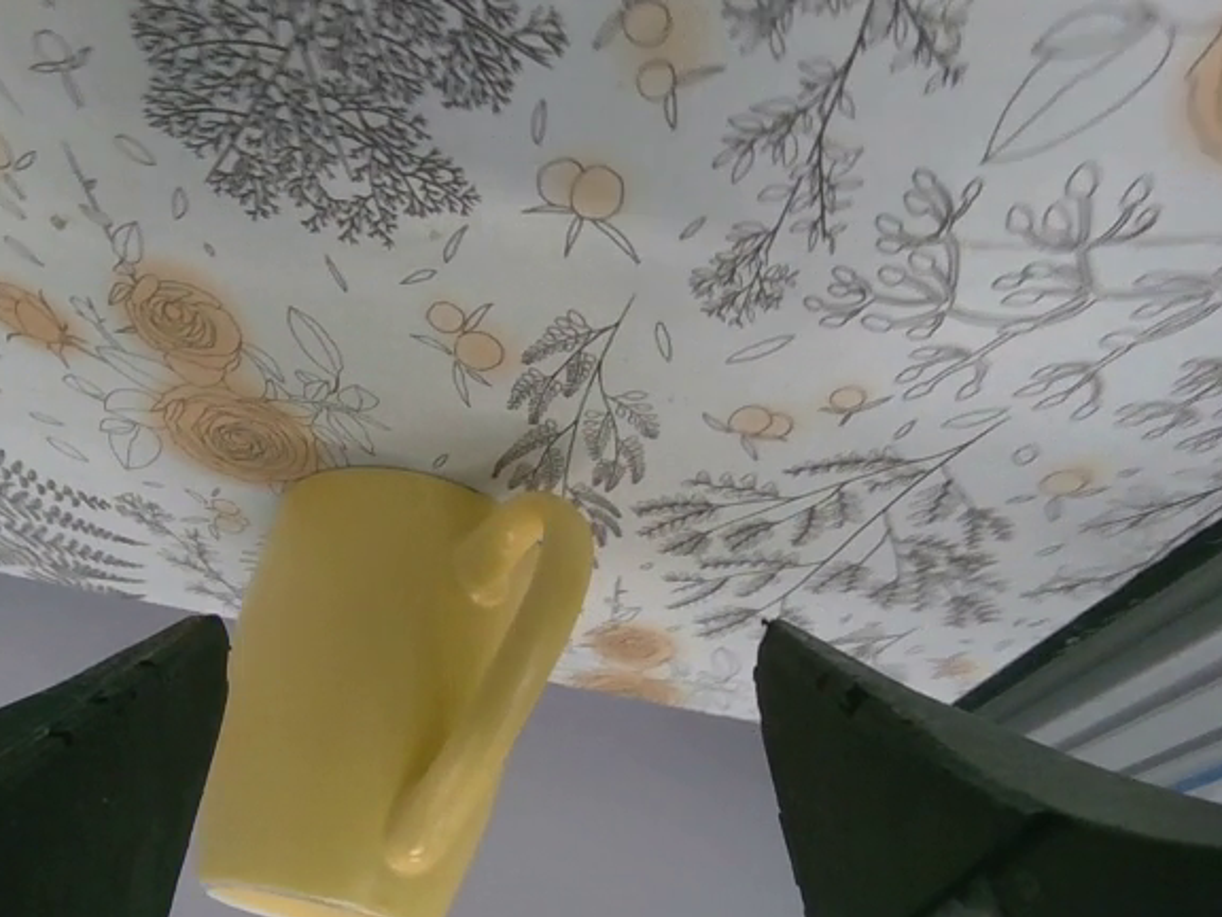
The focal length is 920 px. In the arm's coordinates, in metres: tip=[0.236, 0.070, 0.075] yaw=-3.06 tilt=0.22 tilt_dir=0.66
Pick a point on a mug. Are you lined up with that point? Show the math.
Mug: at (419, 584)
Spot straight below the gripper: (552, 335)
Gap right in the picture ≈ -0.026 m
Gap up in the picture ≈ -0.059 m
Picture right, in the arm's axes = (cos(yaw), sin(yaw)) = (cos(-3.06), sin(-3.06)) = (-0.997, -0.082)
Picture up, in the arm's axes = (-sin(yaw), cos(yaw)) = (0.082, -0.997)
Move = gap right · picture right + gap up · picture up = -0.026 · (-0.997, -0.082) + (-0.059) · (0.082, -0.997) = (0.021, 0.061) m
Goal = tip + move = (0.236, 0.070) + (0.021, 0.061) = (0.257, 0.131) m
Distance to move = √(0.021² + 0.061²) = 0.065 m
Lined up (within 0.02 m)? 0.065 ≥ 0.02, so no
